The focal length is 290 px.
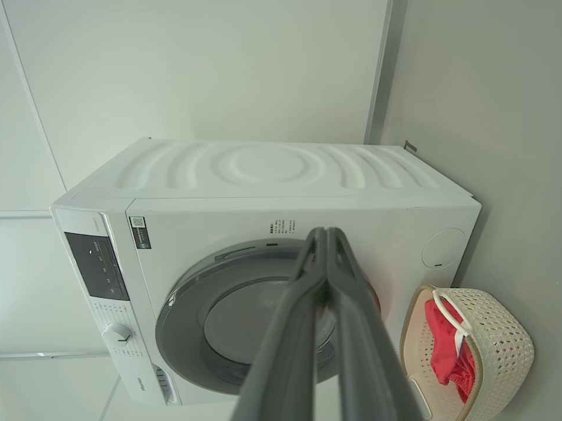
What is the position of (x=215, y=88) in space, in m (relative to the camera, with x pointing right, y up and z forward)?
(-0.171, 0.321, 0.800)

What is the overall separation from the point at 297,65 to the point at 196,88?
27.3cm

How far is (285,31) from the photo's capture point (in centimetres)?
76.0

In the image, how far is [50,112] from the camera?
82.7 centimetres

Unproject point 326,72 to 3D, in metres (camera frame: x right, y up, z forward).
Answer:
(0.125, 0.379, 0.802)

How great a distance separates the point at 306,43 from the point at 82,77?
1.886 ft

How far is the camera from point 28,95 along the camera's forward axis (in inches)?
31.53

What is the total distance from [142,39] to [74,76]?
0.676ft

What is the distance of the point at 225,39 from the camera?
74.7 cm

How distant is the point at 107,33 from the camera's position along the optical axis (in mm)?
741

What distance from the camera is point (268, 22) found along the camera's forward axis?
748mm

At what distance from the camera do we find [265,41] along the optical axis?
76.0 centimetres

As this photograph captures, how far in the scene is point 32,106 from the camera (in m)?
0.812

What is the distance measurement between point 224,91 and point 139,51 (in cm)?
21.5
